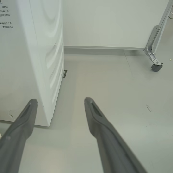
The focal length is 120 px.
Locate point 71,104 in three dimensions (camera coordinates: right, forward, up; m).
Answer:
(-0.076, 0.605, -0.091)

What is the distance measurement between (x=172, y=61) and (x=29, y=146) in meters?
1.053

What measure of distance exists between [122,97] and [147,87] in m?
0.178

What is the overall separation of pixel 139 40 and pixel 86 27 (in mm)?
373

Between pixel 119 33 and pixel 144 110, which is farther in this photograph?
pixel 119 33

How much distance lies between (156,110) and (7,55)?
664 millimetres

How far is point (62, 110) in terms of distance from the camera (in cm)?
57.3

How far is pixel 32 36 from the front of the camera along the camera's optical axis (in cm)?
23.7

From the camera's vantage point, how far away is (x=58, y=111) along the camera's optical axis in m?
0.566

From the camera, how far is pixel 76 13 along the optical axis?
2.419 ft

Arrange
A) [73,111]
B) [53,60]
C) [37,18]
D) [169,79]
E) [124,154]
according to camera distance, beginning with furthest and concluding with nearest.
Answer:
1. [169,79]
2. [73,111]
3. [53,60]
4. [37,18]
5. [124,154]

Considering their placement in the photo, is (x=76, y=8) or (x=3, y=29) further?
(x=76, y=8)

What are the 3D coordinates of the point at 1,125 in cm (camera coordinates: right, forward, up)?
(-37.3, 47.1, -17.6)

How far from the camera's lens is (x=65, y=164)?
1.359 feet

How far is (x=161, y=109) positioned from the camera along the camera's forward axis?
0.642 m

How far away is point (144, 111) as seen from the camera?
24.56 inches

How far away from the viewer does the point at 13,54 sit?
23.6cm
